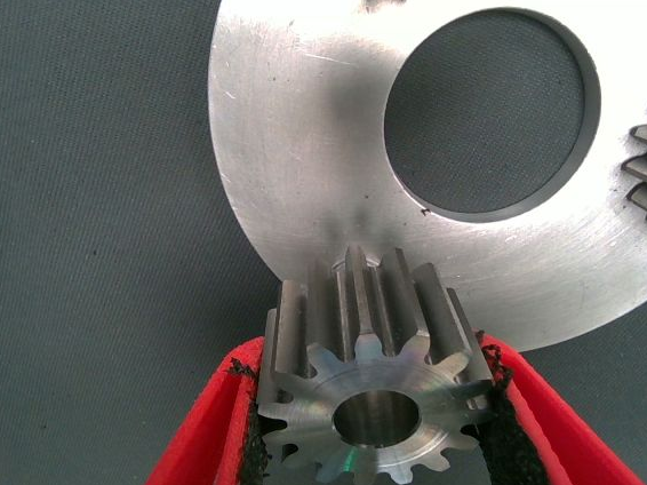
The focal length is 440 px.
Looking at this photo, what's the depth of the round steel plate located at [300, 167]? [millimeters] It's about 111 mm away.
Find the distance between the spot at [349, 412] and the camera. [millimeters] Estimated at 84 mm.
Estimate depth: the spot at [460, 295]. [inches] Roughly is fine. About 5 in.
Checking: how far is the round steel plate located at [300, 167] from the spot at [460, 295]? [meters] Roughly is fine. Close to 0.06 m.
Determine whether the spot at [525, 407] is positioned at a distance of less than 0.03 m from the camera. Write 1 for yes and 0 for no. 0
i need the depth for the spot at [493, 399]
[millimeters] 79 mm or so.
